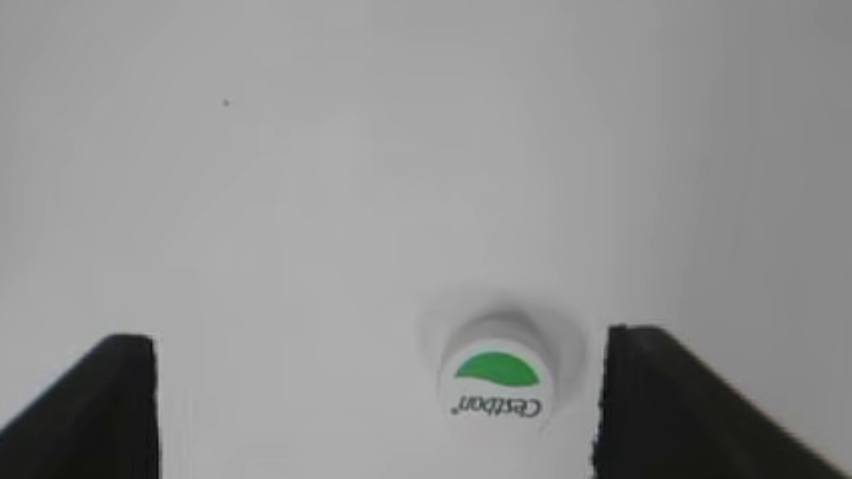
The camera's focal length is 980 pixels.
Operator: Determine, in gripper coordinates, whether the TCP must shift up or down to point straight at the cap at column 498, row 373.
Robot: Down
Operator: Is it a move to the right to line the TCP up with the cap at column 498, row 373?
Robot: Yes
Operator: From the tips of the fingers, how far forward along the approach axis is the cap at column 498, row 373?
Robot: 111 millimeters
